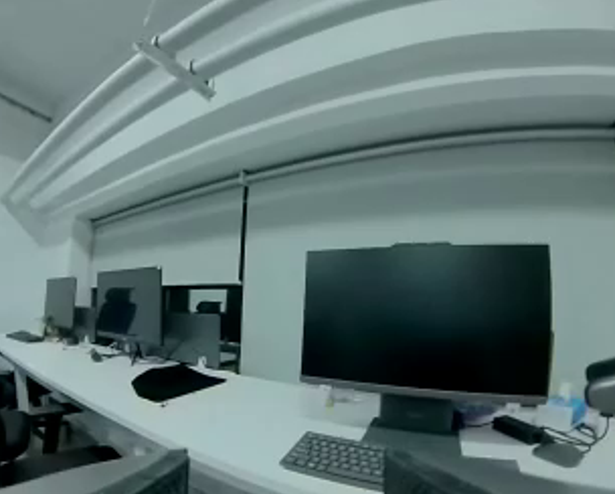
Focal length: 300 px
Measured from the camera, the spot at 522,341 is 20.9 in away.
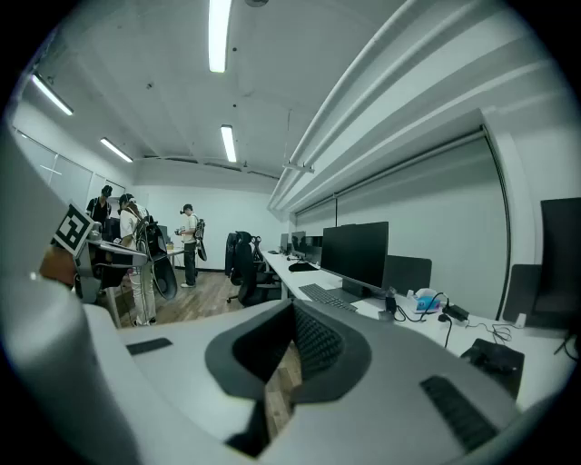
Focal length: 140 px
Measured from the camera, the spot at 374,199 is 49.7 in away.
